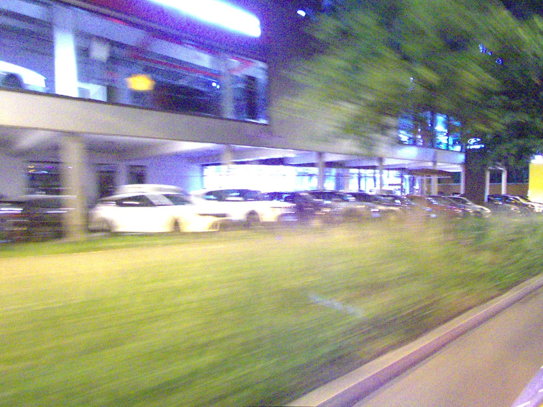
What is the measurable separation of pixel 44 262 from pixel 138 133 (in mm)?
7233

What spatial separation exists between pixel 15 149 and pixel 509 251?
21.1m

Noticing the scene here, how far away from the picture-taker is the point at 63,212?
12.1m

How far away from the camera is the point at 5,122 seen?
393 inches

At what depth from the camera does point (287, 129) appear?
54.5 feet

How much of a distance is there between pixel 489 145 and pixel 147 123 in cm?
1371

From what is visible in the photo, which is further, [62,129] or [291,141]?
[291,141]

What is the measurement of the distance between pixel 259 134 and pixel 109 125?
6301 mm

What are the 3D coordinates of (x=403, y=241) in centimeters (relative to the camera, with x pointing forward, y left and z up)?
(541, -215, -59)

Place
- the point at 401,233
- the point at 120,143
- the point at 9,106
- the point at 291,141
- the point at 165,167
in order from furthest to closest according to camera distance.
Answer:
the point at 165,167 → the point at 120,143 → the point at 291,141 → the point at 9,106 → the point at 401,233

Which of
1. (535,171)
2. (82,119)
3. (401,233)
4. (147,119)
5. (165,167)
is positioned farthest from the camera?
(535,171)

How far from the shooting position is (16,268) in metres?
5.45

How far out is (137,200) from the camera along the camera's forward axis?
1013 cm

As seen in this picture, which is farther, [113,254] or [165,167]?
[165,167]

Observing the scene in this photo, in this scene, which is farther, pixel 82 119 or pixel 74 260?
pixel 82 119

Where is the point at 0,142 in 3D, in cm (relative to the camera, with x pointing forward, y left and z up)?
(1797, 1410, 307)

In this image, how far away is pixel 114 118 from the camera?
1174 centimetres

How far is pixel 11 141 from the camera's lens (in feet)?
58.4

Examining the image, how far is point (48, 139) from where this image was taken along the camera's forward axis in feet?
43.7

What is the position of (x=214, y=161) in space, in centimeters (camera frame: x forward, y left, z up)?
(2636, 439, 315)

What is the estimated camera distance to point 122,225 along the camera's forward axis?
33.2 feet

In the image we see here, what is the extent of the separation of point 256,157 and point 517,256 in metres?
17.8

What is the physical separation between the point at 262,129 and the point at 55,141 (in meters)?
8.57
